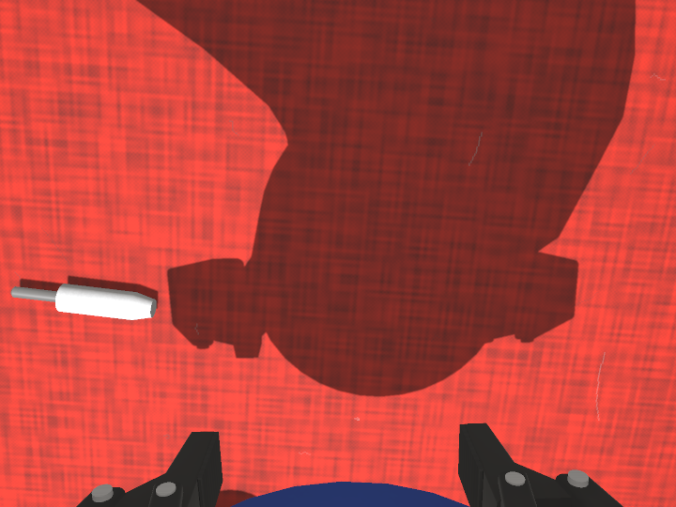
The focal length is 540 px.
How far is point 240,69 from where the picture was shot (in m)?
0.185

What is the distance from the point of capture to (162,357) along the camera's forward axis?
0.689 ft

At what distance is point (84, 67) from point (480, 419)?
19.7 cm

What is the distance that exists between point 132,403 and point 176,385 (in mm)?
20

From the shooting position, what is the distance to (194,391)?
21.3cm

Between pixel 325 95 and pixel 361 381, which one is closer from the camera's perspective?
pixel 325 95

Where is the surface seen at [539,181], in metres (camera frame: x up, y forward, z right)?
(0.026, 0.194, 0.072)

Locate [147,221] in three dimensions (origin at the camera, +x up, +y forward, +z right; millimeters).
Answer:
(12, 197, -70)

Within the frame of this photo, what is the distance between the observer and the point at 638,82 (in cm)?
18.6

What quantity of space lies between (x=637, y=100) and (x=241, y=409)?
186 millimetres

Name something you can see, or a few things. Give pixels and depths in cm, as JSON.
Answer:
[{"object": "plug", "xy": [93, 300], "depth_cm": 19.4}]

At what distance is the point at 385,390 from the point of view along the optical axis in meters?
0.213

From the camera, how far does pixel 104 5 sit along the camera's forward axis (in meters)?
0.180

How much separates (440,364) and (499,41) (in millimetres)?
119

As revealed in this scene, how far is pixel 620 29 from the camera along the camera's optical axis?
7.15 inches

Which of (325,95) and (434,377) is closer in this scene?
(325,95)

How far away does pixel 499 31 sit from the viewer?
182mm
